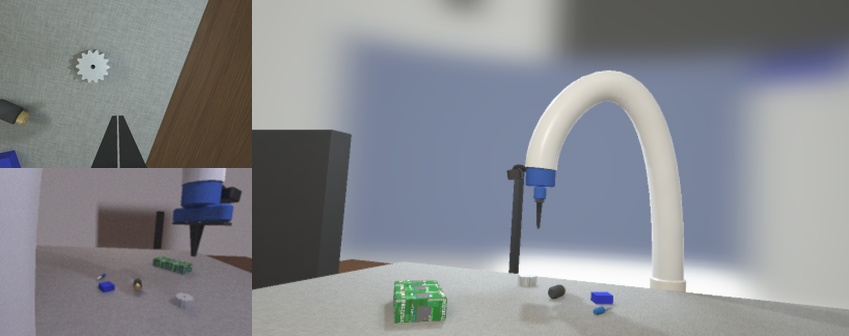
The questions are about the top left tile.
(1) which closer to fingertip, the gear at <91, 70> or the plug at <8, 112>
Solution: The gear
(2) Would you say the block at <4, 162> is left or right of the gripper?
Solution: Left
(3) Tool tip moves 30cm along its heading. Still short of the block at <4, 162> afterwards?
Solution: No
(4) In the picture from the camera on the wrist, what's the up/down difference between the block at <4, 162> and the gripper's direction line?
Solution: Down: 12.4cm
